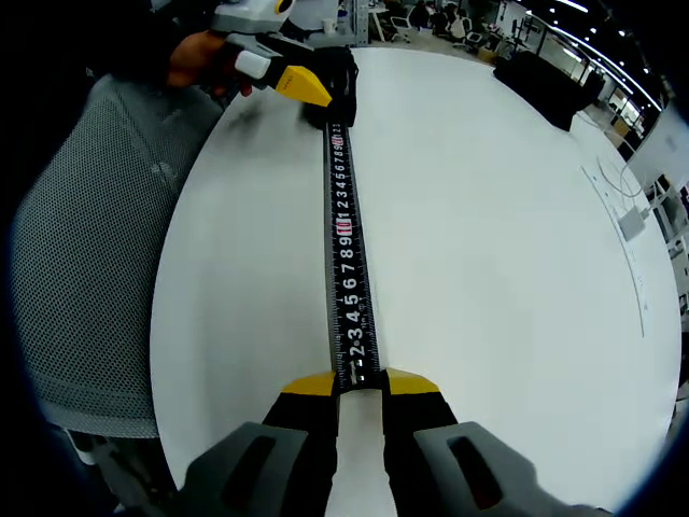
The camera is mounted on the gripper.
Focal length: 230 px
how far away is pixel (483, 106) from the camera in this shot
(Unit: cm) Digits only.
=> 24.8
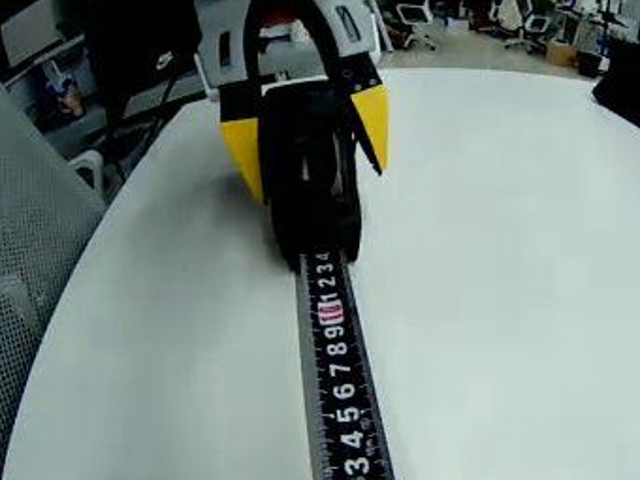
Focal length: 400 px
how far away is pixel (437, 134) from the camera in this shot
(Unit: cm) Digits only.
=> 33.5
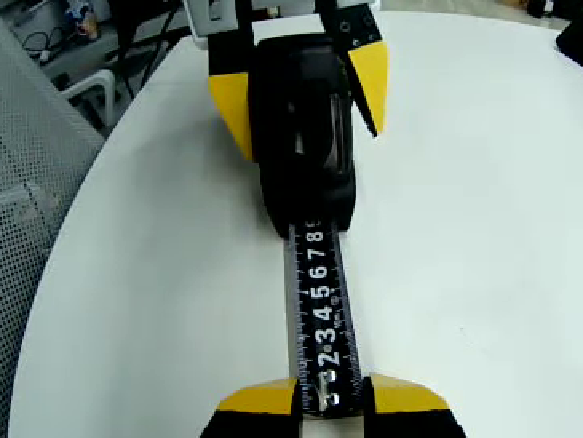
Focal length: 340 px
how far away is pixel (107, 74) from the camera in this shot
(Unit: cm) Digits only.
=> 94.8
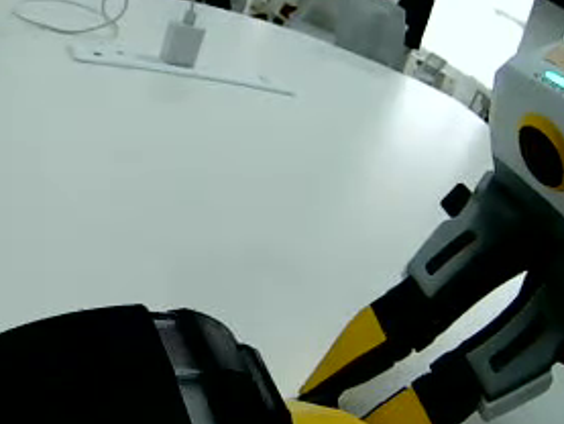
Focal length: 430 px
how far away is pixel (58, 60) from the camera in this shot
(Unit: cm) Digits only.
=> 37.2
